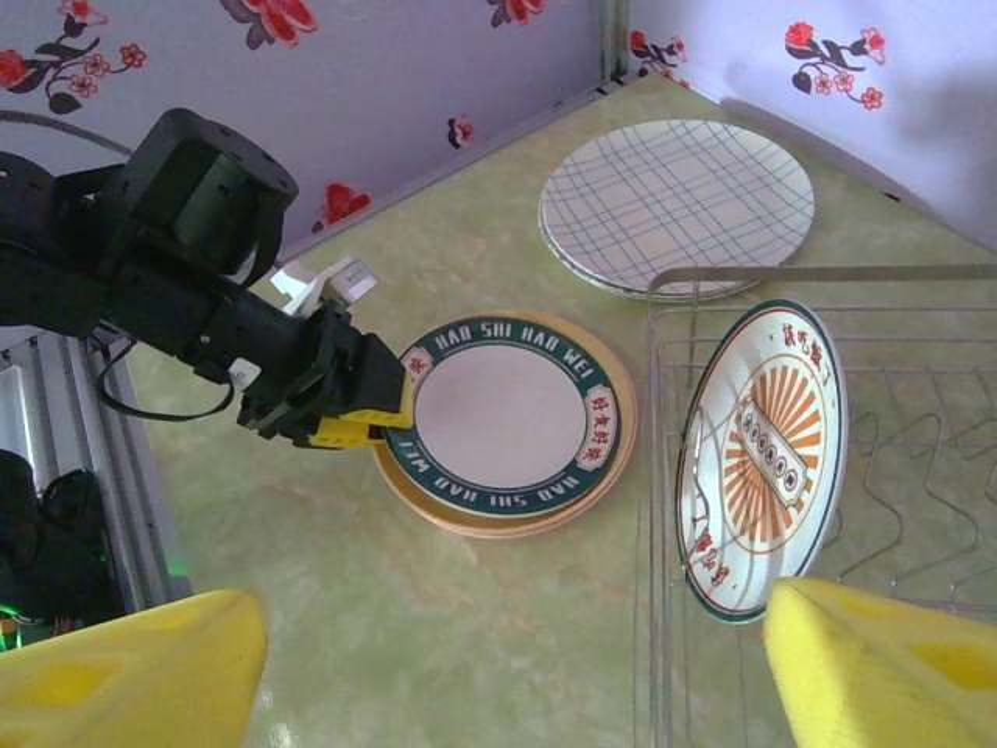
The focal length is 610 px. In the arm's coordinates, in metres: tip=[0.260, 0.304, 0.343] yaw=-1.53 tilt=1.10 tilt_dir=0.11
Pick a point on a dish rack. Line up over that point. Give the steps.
Dish rack: pixel (873, 273)
Spot straight below the gripper: below the image
Error right in the image ≈ 0.213 m
Error up in the image ≈ 0.265 m
Image right, in the arm's axes = (cos(yaw), sin(yaw)) = (cos(-1.53), sin(-1.53)) = (0.041, -0.999)
Image up, in the arm's axes = (-sin(yaw), cos(yaw)) = (0.999, 0.041)
Move = error right × image right + error up × image up = 0.213 × (0.041, -0.999) + 0.265 × (0.999, 0.041) = (0.273, -0.202) m
New position = tip + move = (0.260, 0.304) + (0.273, -0.202) = (0.533, 0.102) m
Length of the move = √(0.273² + (-0.202)²) = 0.340 m
Lined up before moving (within 0.02 m)? 0.340 ≥ 0.02, so no
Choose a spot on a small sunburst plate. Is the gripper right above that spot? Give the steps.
Small sunburst plate: pixel (764, 458)
Spot straight below the gripper: below the image
Error right in the image ≈ 0.114 m
Error up in the image ≈ 0.143 m
Image right, in the arm's axes = (cos(yaw), sin(yaw)) = (cos(-1.53), sin(-1.53)) = (0.041, -0.999)
Image up, in the arm's axes = (-sin(yaw), cos(yaw)) = (0.999, 0.041)
Move = error right × image right + error up × image up = 0.114 × (0.041, -0.999) + 0.143 × (0.999, 0.041) = (0.148, -0.108) m
New position = tip + move = (0.260, 0.304) + (0.148, -0.108) = (0.408, 0.196) m
Length of the move = √(0.148² + (-0.108)²) = 0.183 m
Lined up (within 0.02 m)? 0.183 ≥ 0.02, so no
